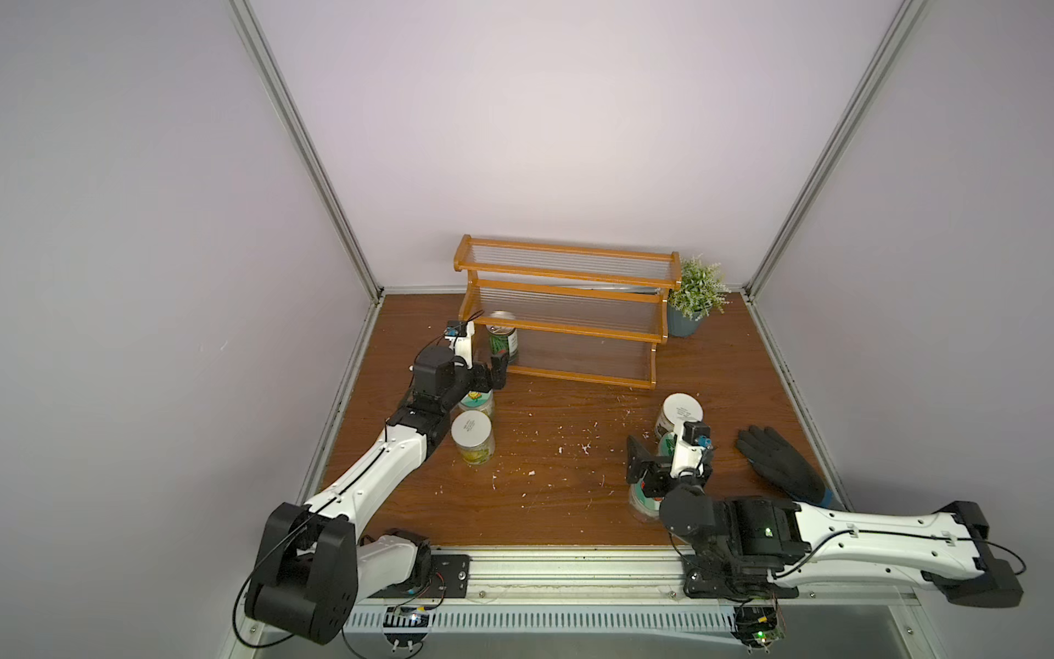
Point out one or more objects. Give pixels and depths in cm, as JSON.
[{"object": "small potted green plant", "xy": [702, 292], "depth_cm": 98.1}]
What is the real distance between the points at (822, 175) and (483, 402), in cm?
95.2
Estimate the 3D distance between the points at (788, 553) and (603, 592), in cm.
38.2
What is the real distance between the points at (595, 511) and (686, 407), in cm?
29.3
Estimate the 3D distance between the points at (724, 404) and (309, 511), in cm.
90.1
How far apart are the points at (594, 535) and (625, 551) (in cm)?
6.6
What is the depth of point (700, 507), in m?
0.501
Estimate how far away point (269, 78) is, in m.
0.786
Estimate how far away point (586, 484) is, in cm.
86.2
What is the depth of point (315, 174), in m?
0.940
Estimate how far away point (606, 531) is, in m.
0.804
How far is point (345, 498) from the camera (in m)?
0.461
